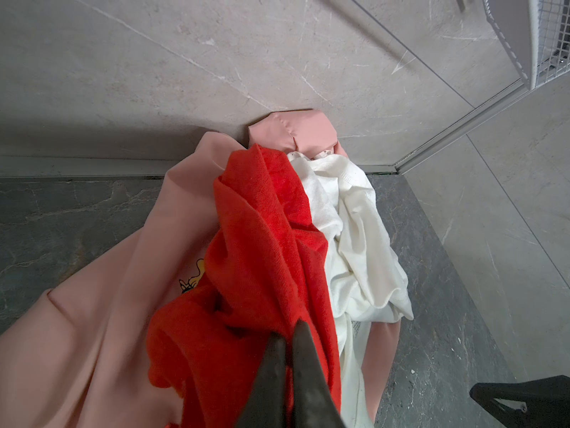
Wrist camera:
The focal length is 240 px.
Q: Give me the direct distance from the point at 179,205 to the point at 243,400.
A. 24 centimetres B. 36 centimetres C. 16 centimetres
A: C
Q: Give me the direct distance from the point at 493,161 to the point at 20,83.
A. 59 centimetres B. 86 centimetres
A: B
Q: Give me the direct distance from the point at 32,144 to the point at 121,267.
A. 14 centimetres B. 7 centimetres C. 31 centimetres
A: A
